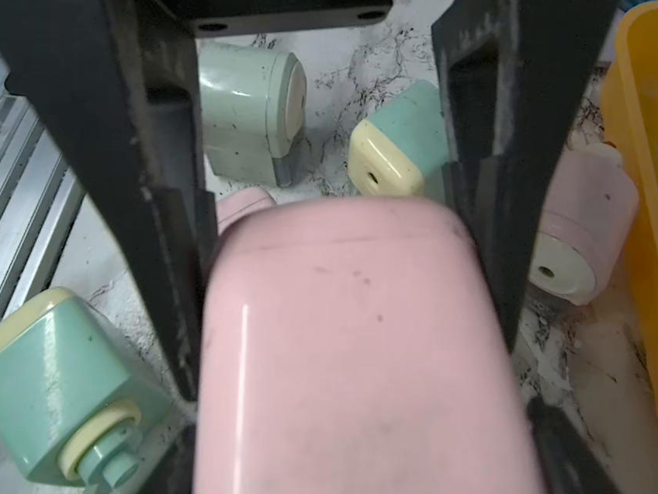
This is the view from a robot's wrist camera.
### Estimate how far from the lens the spot at pixel (469, 177) is. Report lengths in millimeters. No need to be exact. Digits only.
108

### What is the distance between the camera and the spot at pixel (289, 259) in millimeters? No need to be exact. Digits only.
96

### The spot at pixel (264, 248) — depth in millimeters? No need to be exact. Digits only.
98

### what's the real distance the spot at pixel (77, 10) to the spot at pixel (469, 177)
Report lengths in millimeters. No need to be exact. Digits only.
77

